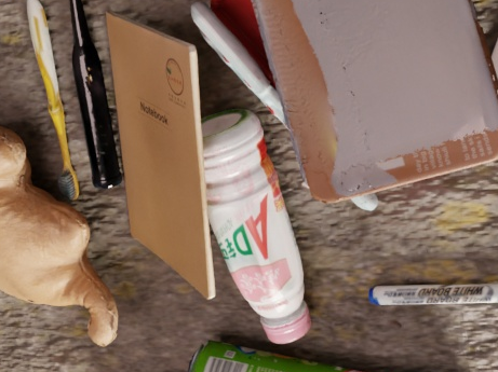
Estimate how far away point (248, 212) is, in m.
0.78
